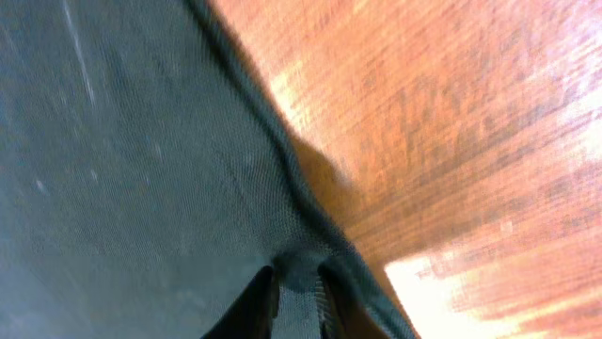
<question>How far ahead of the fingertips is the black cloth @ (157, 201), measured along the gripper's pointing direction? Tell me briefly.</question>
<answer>13 millimeters in the pointing direction.</answer>
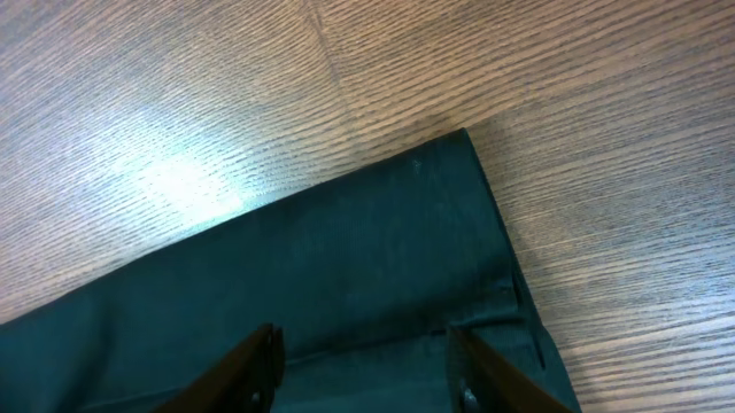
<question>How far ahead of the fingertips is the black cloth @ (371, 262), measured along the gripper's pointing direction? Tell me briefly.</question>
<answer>89 millimeters in the pointing direction.</answer>
